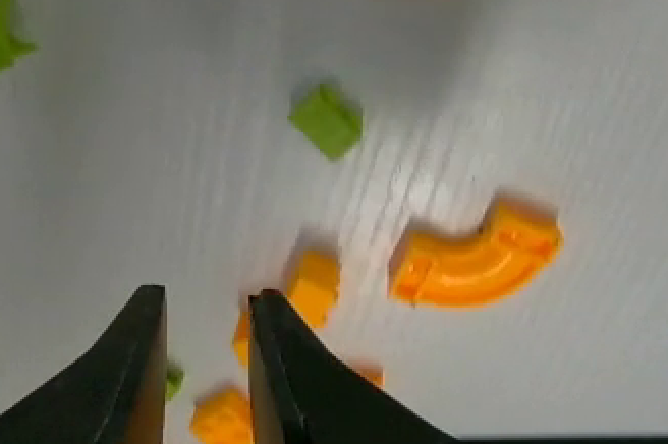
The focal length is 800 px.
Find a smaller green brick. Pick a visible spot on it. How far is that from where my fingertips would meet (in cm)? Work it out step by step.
Where the fingertips would meet: pixel (205, 307), depth ≈ 14.9 cm
Smaller green brick: pixel (324, 115), depth ≈ 19.1 cm
Forward = object depth − fingertip depth = 19.1 − 14.9 = 4.2 cm
Right of the fingertips ≈ 2.8 cm
Down from the fingertips ≈ -4.0 cm
Total distance = √(forward² + right² + down²) = √(4.2² + 2.8² + (-4.0)²) = 6.4 cm
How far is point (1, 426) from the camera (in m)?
0.086
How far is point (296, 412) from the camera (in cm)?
9.0
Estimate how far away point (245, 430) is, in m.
0.233
